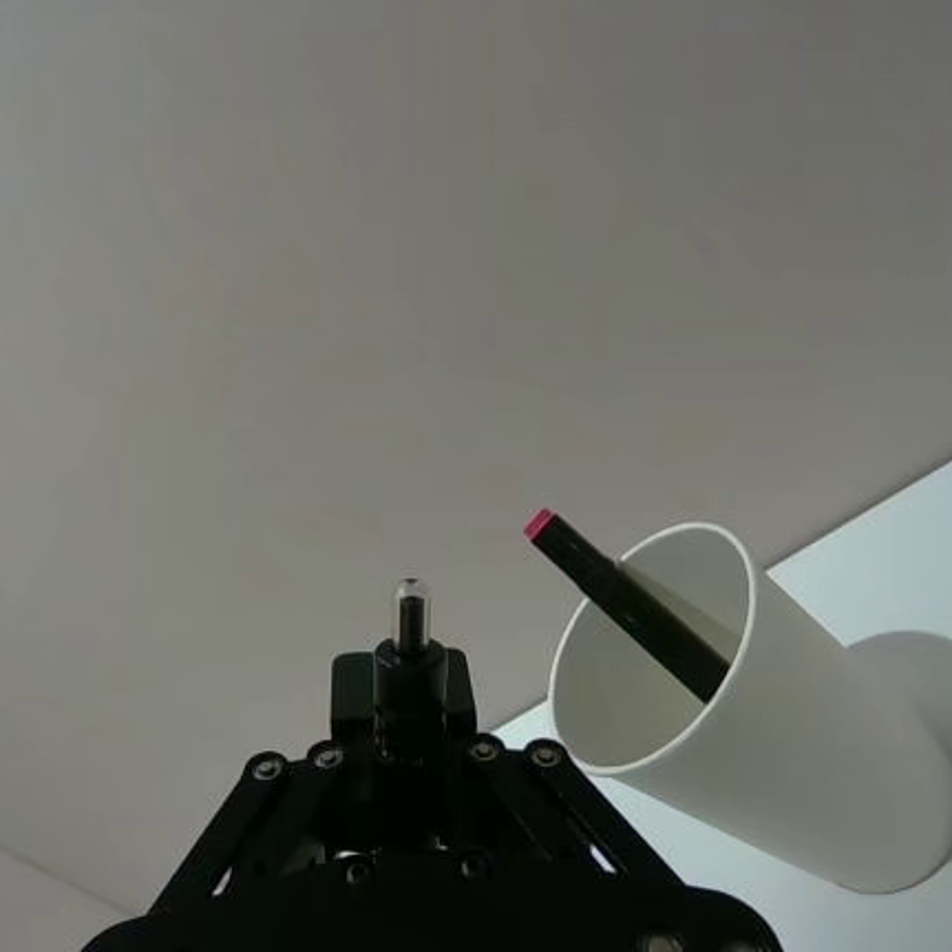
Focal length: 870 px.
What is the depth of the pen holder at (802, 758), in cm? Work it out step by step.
True span ≈ 7.0 cm
Opposite edges: (685, 811), (842, 647)
Apparent span = sqrt((842 - 685)^2 + (811 - 647)^2) = 227 px
Distance from the camera = focal length * true span / apparent span = 870 * 7.0 / 227 = 26.8 cm
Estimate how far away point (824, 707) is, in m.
0.25
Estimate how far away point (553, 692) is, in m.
0.31
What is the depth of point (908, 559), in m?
0.35
